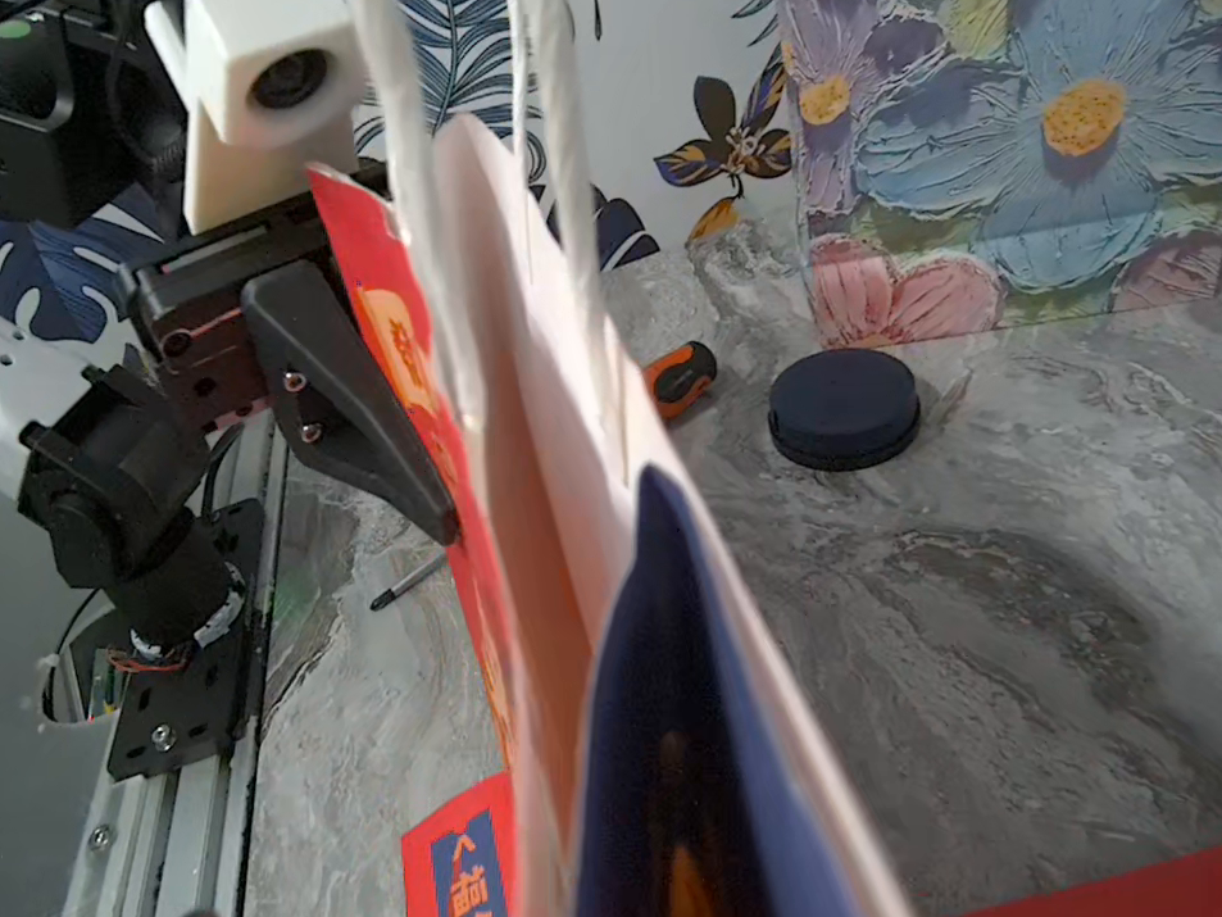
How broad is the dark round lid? 7.8 cm.
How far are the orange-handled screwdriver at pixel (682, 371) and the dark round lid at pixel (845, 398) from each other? 10.3 cm.
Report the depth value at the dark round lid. 48.4 cm.
